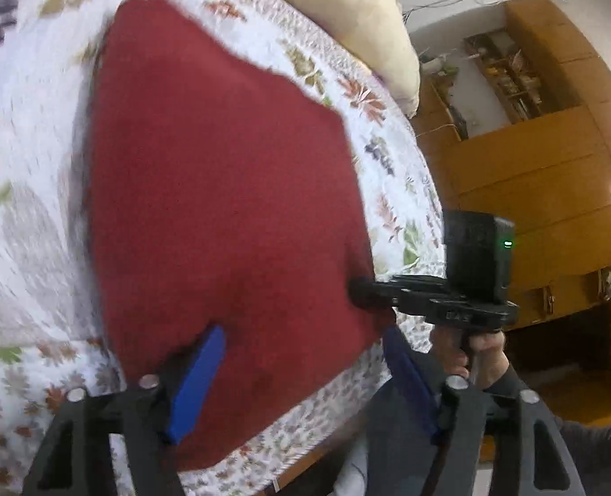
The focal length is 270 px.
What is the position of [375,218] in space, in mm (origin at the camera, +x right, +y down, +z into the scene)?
(89, -39, 341)

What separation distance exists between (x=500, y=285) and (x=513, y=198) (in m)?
1.848

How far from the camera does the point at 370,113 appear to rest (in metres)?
0.552

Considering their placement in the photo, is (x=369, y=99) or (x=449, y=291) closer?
(x=449, y=291)

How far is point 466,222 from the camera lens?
0.246m

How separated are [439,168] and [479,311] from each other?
1.953 meters

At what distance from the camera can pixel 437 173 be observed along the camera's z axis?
71.89 inches

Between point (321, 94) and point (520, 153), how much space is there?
189.6 centimetres

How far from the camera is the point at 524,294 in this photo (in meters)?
1.511

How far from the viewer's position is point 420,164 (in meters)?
0.725

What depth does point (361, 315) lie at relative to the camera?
0.252 meters

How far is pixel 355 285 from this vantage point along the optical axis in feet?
0.793

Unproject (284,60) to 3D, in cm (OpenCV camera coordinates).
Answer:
(-2.9, -27.3, 32.8)

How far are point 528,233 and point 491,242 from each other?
1.849 meters

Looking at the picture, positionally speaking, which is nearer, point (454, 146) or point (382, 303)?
point (382, 303)

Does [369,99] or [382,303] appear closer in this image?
[382,303]

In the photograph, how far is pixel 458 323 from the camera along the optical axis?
0.194m

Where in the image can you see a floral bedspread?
[13,218]

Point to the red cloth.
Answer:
(222, 200)
